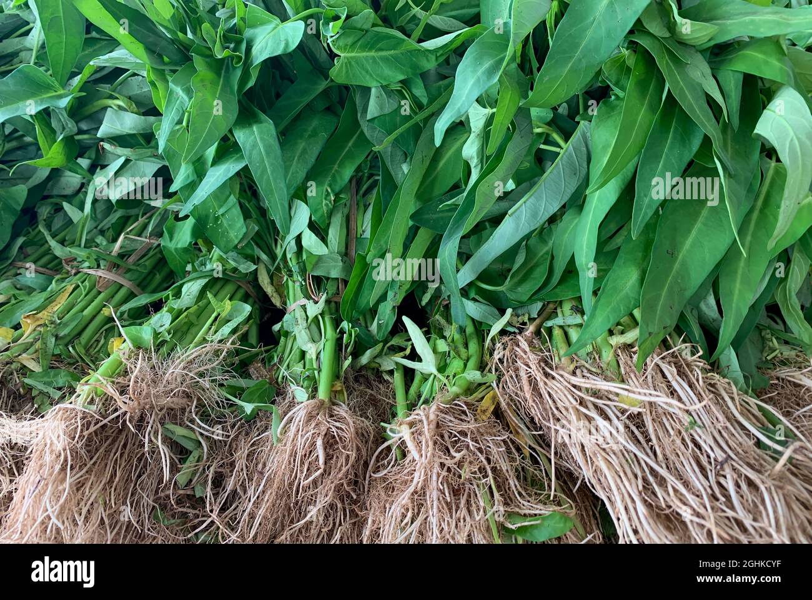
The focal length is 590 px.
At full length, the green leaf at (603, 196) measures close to 12.2 cm.
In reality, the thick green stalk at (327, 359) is 1.1 cm wide.
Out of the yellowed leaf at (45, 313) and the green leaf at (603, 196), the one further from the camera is the yellowed leaf.
